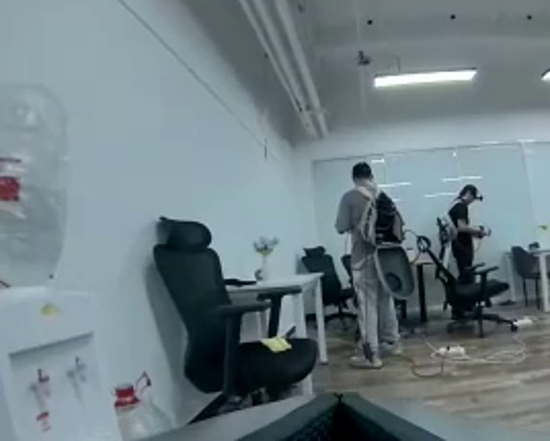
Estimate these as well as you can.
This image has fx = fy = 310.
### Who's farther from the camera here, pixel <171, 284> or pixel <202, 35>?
pixel <202, 35>

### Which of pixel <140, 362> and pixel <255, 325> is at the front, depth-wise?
pixel <140, 362>

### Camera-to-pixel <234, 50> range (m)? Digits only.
2.70

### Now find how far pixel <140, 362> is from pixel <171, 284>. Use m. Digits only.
0.36

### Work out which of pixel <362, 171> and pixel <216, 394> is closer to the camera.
pixel <216, 394>

